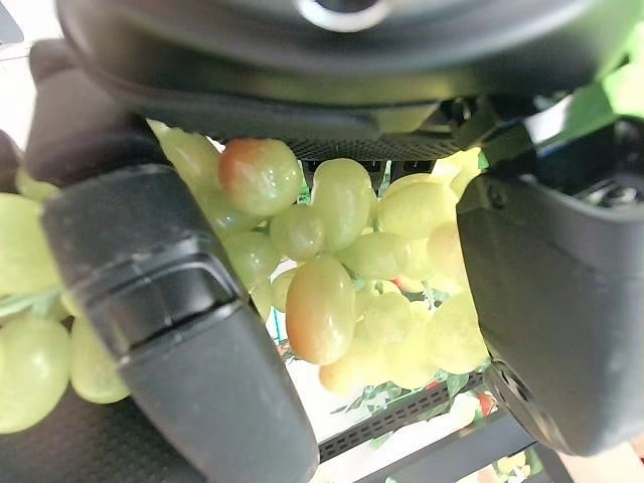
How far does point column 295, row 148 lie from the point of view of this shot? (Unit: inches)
3.6 inches

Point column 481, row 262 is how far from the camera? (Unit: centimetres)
7.2 centimetres

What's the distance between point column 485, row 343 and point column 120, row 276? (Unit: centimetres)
8.7 centimetres

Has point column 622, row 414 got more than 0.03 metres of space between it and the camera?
yes

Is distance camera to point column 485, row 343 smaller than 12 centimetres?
yes

